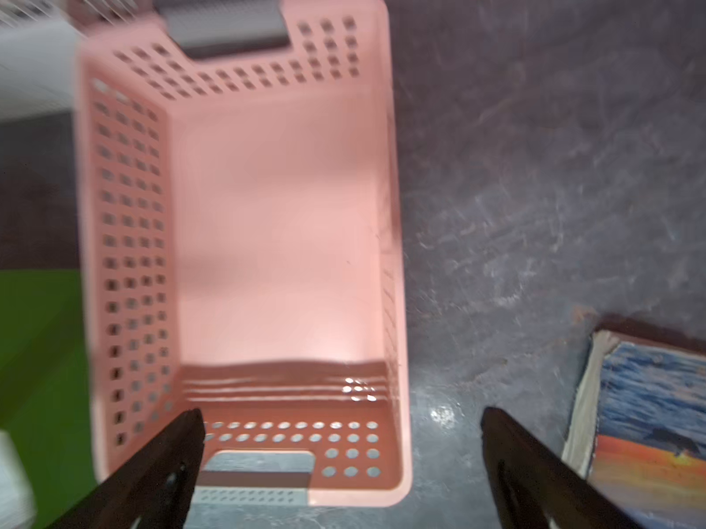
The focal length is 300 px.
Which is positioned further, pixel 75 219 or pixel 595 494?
pixel 75 219

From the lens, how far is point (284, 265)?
0.866 ft

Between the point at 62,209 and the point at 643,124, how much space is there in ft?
1.710

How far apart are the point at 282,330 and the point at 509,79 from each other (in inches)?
10.99

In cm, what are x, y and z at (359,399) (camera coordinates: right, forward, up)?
(0.5, 26.6, -11.1)

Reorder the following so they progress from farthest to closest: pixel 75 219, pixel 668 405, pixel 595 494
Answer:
pixel 75 219 → pixel 668 405 → pixel 595 494

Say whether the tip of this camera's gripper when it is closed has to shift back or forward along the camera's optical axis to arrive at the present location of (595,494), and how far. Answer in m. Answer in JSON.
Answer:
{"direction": "back", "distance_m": 0.027}

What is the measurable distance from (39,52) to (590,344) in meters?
0.477

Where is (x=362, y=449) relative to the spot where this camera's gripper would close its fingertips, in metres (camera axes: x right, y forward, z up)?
(0.011, 0.124, -0.077)

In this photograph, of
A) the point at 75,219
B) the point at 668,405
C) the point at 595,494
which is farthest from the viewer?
the point at 75,219

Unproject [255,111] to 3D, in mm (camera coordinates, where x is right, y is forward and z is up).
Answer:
(-89, 260, 128)

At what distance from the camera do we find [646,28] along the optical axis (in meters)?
0.246

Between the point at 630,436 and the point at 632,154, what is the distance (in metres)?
0.206

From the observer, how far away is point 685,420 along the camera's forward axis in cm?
24.1

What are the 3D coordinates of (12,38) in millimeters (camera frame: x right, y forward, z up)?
(-236, 189, 146)

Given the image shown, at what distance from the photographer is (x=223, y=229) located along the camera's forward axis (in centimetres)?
26.6

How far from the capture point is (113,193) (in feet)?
0.674

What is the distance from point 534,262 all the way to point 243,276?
0.825 ft

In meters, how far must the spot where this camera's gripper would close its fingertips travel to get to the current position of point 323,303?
0.170

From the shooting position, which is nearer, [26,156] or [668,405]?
[668,405]

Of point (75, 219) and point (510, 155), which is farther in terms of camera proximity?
point (75, 219)

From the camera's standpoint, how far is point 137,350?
0.222 metres

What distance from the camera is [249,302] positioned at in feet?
0.876

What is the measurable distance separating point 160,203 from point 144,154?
3.9 centimetres

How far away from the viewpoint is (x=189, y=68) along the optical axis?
0.719ft

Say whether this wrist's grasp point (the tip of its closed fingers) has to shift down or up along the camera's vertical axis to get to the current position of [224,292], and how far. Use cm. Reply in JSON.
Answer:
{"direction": "up", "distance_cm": 2.6}

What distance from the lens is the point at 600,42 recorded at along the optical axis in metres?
0.248
